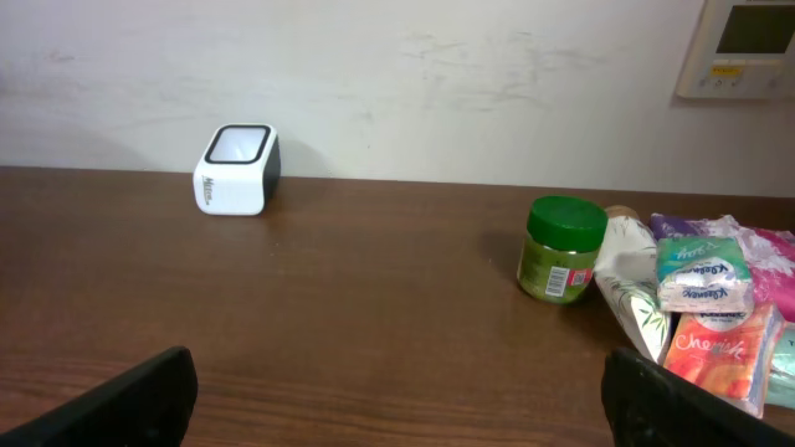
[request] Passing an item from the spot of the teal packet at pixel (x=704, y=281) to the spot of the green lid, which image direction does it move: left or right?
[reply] Left.
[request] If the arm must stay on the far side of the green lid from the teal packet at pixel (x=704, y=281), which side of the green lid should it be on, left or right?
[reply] Left.
